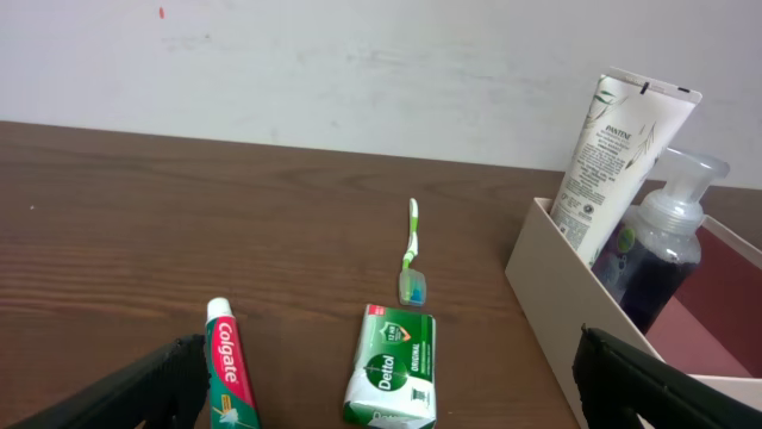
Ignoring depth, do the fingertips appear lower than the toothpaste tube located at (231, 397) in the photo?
No.

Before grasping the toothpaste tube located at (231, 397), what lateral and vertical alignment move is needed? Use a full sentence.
The end effector points straight at the toothpaste tube located at (231, 397) after shifting 9 cm to the left and 13 cm down.

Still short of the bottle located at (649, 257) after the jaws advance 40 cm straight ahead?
No

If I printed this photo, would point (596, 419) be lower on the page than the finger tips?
Yes.

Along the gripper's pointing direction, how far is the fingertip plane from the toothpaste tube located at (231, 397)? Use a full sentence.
The gripper's remaining advance to be level with the toothpaste tube located at (231, 397) is 9 cm.

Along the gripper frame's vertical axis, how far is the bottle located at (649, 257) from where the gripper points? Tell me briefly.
You'd move 9 cm down.

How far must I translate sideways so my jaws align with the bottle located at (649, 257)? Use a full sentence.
Measured left/right from the fingertips, the bottle located at (649, 257) sits 21 cm to the right.

